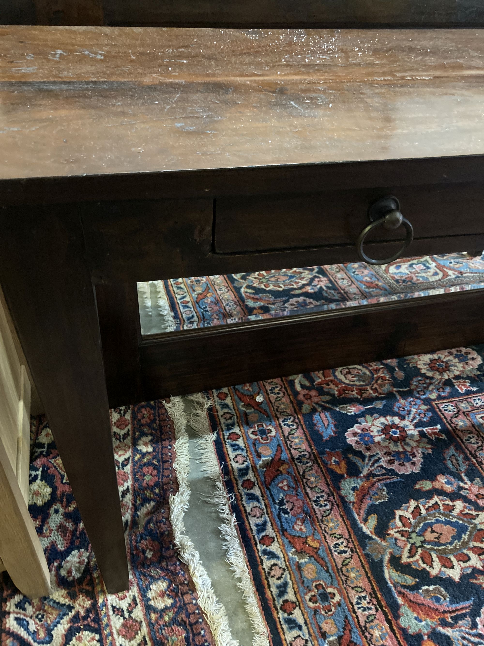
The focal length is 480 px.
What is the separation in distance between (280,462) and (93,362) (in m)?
0.68

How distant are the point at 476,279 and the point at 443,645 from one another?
0.99 meters

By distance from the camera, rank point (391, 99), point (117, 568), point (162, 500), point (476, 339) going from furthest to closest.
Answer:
point (476, 339), point (162, 500), point (117, 568), point (391, 99)

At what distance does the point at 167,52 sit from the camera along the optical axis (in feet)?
2.46

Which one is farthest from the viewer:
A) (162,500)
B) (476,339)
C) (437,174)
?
(476,339)

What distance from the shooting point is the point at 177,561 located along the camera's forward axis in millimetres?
957

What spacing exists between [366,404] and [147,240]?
94 centimetres

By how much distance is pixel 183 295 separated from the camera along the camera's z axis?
1233mm

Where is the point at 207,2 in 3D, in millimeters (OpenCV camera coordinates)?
(-65, -611, 916)

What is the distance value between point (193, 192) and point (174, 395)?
0.86 metres

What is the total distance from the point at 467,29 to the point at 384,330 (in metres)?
0.75

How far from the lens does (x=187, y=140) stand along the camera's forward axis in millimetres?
526

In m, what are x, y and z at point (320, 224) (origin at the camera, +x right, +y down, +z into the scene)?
(0.10, -0.12, 0.58)

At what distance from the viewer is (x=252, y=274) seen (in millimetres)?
1312

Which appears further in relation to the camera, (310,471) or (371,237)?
(310,471)

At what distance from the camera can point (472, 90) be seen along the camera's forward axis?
70 cm

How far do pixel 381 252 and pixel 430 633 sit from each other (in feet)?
2.33

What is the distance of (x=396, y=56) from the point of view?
0.82 meters

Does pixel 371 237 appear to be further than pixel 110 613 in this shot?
No

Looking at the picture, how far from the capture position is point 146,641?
0.85 metres

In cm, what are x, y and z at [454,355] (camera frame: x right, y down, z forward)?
(66, 10, 149)

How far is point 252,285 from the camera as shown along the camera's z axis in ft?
4.28

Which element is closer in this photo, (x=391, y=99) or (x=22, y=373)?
(x=391, y=99)
